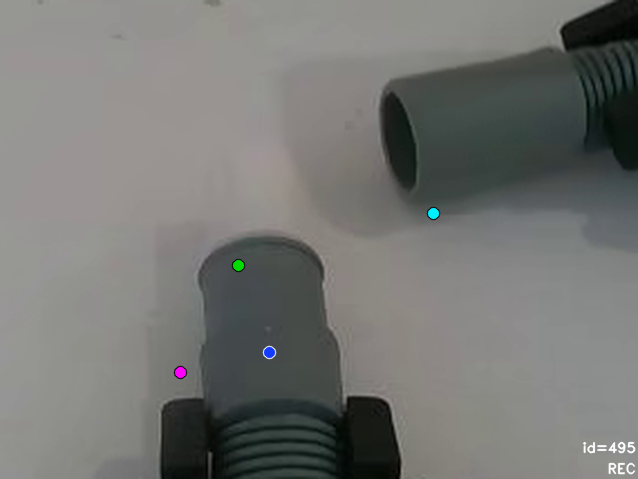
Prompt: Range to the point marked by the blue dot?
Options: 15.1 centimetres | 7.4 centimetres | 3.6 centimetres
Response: 15.1 centimetres

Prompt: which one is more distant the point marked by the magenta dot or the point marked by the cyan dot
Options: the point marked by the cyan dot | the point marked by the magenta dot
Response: the point marked by the cyan dot

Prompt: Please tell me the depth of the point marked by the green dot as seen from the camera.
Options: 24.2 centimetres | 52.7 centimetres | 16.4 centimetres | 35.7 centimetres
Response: 16.4 centimetres

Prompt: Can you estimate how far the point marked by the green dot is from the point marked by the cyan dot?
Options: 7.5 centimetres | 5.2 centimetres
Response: 5.2 centimetres

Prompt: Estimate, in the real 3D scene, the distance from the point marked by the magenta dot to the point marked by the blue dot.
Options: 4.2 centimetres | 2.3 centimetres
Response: 2.3 centimetres

